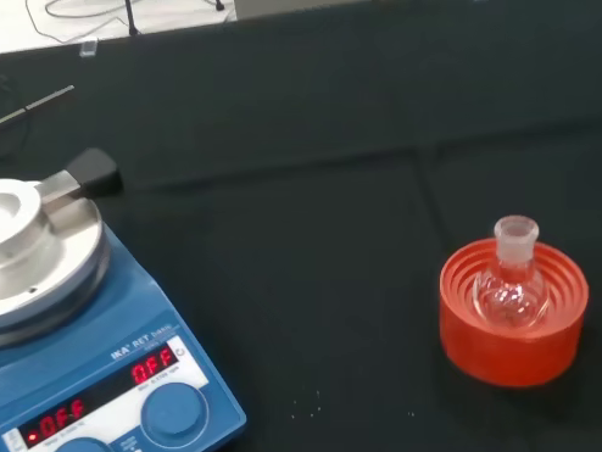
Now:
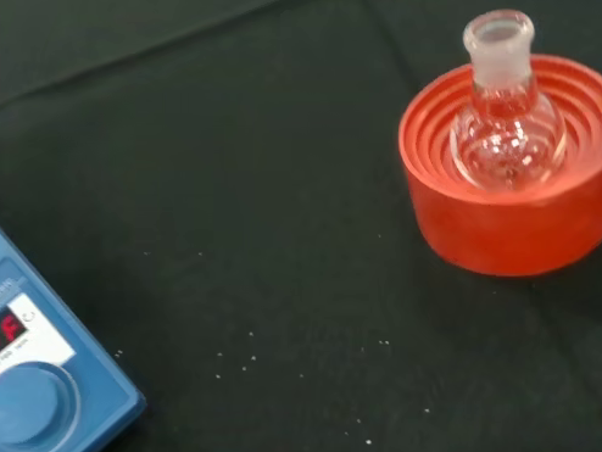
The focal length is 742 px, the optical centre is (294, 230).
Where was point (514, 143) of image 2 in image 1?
[514, 297]
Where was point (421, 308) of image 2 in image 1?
[437, 396]
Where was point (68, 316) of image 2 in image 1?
[206, 357]
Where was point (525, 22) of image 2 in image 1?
[534, 227]
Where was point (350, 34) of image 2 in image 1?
[403, 193]
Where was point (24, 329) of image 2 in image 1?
[177, 360]
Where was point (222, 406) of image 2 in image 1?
[295, 437]
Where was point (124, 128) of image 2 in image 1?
[230, 229]
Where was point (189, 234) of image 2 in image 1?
[276, 316]
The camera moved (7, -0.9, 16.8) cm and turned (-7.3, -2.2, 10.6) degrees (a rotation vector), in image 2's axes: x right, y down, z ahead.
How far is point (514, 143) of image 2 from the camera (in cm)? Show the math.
Match in image 1: (514, 297)
Lens distortion: small
Corrected for the turn = (514, 297) rotated by (7.3, 2.2, -10.6) degrees = (545, 158)
Disparity in x = 545 - 514 = 31 px
Pixels from centre = 545 - 294 = 251 px
Depth = (focal length * move right - pixels from centre * move ahead) / disparity = (742 * 7 - 251 * 16.8) / 31 = (5194 - 4216.8) / 31 = 977.2 / 31 = 31.5 cm
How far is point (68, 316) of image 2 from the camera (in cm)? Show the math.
Match in image 1: (206, 357)
Lens distortion: small
Corrected for the turn = (206, 357) rotated by (7.3, 2.2, -10.6) degrees = (251, 273)
Disparity in x = 251 - 68 = 183 px
Pixels from centre = 251 - 294 = -43 px
Depth = (focal length * move right - pixels from centre * move ahead) / disparity = (742 * 7 - (-43) * 16.8) / 183 = (5194 - (-722.4)) / 183 = 5916.4 / 183 = 32.3 cm
